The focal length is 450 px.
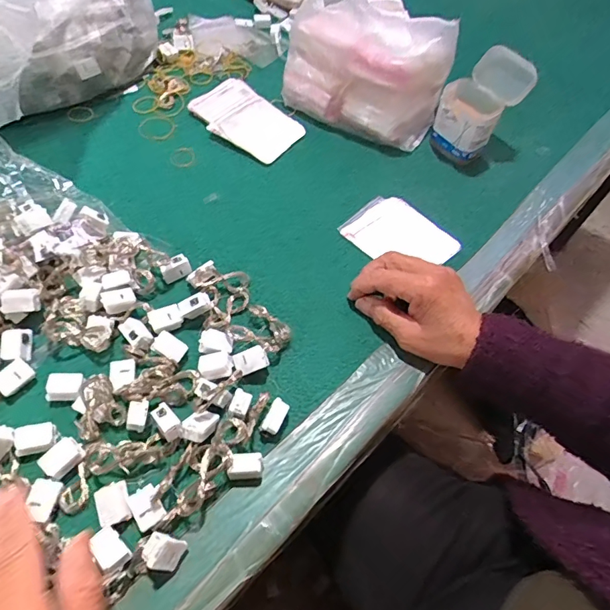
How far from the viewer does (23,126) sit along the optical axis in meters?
0.540

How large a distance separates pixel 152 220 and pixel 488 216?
37.3 cm

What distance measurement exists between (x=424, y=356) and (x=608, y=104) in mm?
413

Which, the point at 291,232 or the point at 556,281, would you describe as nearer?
the point at 291,232

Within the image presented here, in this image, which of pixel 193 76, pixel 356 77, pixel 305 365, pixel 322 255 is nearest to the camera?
pixel 305 365

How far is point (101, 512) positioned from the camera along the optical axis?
316mm

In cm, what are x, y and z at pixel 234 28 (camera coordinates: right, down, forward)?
(-10.6, -41.9, 67.5)

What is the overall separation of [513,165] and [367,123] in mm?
186

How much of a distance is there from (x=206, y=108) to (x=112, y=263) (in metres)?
0.261

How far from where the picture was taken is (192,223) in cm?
47.9

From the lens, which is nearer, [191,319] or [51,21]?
[191,319]

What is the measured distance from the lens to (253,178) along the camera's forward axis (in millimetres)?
517

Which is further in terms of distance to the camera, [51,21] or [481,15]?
[481,15]

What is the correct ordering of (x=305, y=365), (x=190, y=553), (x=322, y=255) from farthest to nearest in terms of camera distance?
(x=322, y=255), (x=305, y=365), (x=190, y=553)

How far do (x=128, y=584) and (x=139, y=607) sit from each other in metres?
0.017

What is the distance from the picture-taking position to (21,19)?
38.1 centimetres

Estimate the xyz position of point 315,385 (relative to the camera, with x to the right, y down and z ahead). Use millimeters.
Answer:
(9, 70, 387)

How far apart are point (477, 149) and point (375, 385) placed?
314 mm

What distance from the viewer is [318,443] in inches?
14.22

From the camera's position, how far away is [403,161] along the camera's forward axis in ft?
1.760

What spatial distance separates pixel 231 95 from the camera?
57.9 centimetres

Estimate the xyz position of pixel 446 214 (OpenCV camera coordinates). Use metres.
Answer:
(0.157, -0.101, 0.494)

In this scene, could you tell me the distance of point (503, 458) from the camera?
2.411 ft
